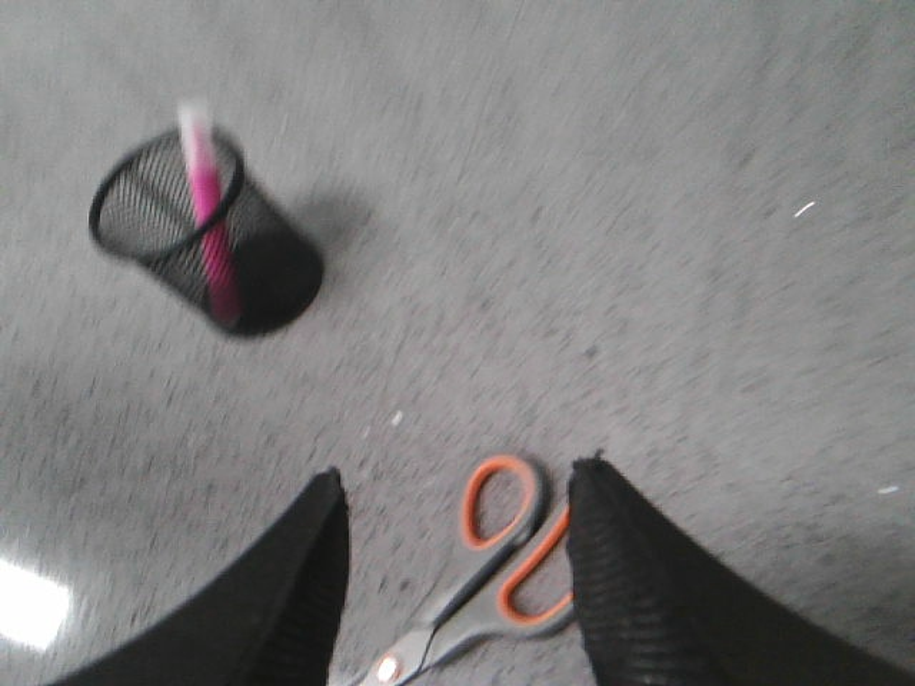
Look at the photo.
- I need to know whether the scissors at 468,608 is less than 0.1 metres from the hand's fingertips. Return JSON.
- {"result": false}
